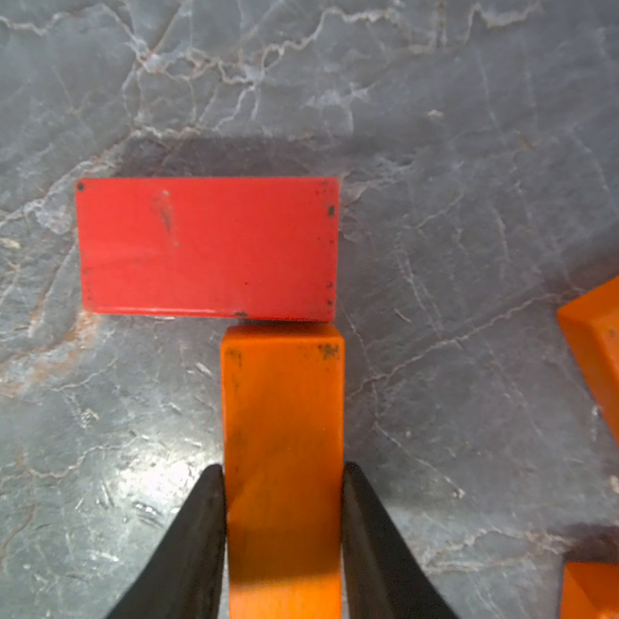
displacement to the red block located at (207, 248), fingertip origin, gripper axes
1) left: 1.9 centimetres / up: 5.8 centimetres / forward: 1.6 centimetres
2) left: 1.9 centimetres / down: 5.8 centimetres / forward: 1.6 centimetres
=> 1
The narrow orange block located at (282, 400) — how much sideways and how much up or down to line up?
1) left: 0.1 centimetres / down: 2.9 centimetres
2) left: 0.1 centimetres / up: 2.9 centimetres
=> 2
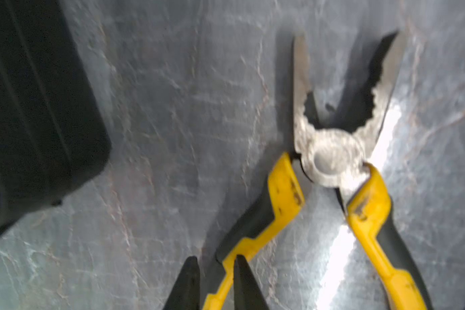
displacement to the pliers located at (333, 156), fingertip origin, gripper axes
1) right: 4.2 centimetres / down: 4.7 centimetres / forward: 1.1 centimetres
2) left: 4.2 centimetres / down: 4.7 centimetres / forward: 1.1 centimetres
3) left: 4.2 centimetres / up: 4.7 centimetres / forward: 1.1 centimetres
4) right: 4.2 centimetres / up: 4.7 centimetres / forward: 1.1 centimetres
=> 4
